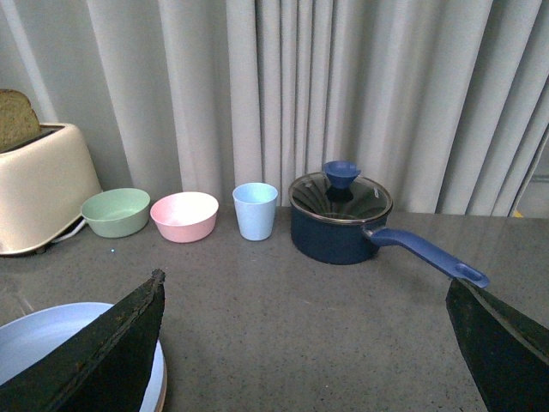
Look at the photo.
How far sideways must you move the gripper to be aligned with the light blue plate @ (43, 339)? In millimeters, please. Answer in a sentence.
It comes to 271 mm left.

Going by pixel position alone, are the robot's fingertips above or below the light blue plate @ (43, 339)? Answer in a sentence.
The robot's fingertips appear above the light blue plate @ (43, 339) in the frame.

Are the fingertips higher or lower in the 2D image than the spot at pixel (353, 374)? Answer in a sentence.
The fingertips are higher in the 2D image.

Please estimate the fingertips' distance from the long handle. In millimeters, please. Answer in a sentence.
It measures 347 mm.

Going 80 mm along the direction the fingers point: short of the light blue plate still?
Yes

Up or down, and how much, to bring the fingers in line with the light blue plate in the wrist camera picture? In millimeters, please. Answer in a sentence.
Jog 250 mm down.

